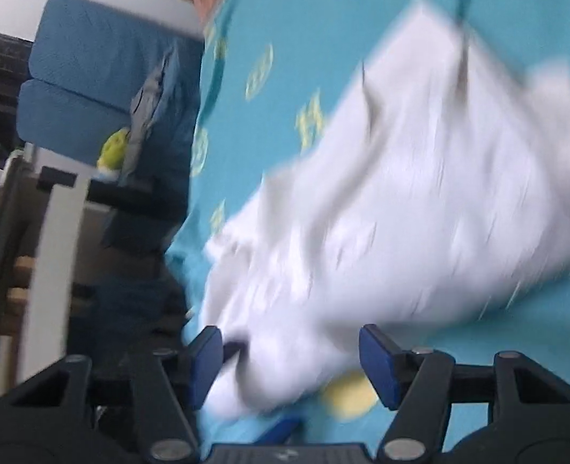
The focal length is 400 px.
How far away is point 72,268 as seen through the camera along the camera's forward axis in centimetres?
77.8

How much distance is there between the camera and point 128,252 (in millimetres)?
1520

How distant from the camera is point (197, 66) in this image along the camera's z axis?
113.3cm

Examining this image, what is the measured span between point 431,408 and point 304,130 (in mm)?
362

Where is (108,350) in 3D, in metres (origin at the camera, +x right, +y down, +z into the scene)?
(-0.569, 0.377, 1.156)

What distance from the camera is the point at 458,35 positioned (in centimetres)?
19.9

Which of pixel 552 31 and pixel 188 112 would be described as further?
pixel 188 112

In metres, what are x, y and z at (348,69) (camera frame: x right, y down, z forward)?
(0.061, -0.156, 0.358)

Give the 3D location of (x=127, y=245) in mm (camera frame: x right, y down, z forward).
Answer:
(-616, 49, 1481)

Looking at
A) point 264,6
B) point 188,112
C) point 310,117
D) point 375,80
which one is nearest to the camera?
point 375,80

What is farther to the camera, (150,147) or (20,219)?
(150,147)

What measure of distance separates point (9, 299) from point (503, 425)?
2.954ft

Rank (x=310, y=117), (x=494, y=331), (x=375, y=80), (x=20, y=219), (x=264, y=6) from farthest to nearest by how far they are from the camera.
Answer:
(x=20, y=219) → (x=264, y=6) → (x=310, y=117) → (x=375, y=80) → (x=494, y=331)

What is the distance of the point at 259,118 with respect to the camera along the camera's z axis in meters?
0.504

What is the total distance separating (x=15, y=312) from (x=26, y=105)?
1.037 m

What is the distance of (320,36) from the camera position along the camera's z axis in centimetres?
41.8

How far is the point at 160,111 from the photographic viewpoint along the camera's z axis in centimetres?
106.8

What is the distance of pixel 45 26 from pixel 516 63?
4.939 feet

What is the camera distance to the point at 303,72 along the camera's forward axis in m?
0.434

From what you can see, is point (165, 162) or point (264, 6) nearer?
point (264, 6)

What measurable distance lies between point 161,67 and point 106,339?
915 mm

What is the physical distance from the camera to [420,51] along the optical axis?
0.741ft

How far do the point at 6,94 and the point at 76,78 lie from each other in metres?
0.547
